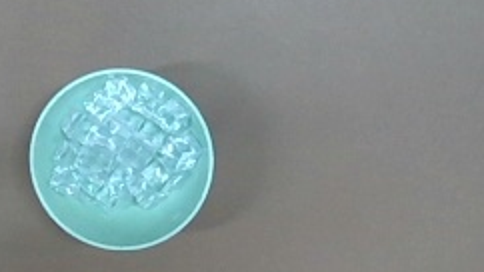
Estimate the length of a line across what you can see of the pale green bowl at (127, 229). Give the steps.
True size ≈ 13.4 cm
Opposite edges: (31, 159), (213, 159)
Size in pixels = 213 − 31 = 182 px
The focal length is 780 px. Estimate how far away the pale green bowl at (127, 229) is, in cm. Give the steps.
Distance from the camera = focal length × true size ÷ size in pixels = 780 × 13.4 ÷ 182 = 57.4 cm
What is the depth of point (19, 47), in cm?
60.4
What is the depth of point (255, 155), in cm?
61.1
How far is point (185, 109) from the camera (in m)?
0.577
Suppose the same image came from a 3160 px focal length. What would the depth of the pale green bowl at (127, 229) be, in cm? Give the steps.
Distance from the camera = focal length × true size ÷ size in pixels = 3160 × 13.4 ÷ 182 = 232.7 cm
